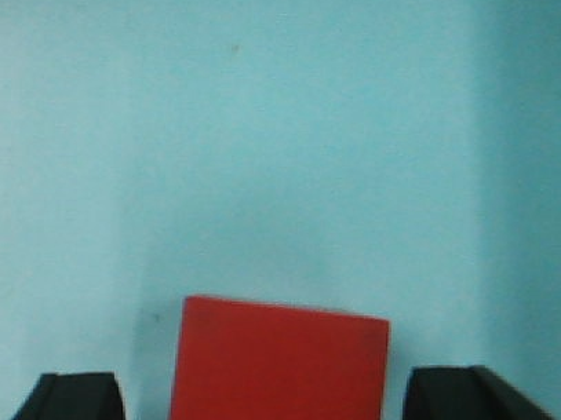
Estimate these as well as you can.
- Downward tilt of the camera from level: 82°
